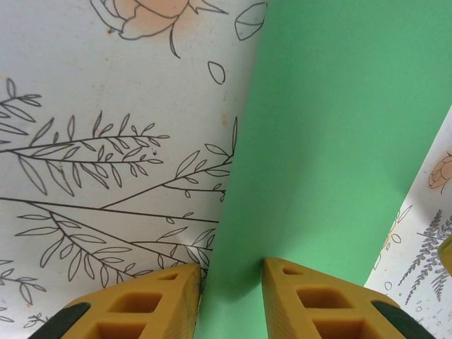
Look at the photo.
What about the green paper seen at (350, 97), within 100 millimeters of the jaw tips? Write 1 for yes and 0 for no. 1
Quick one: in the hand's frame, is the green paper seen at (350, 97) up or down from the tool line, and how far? 55 millimeters up
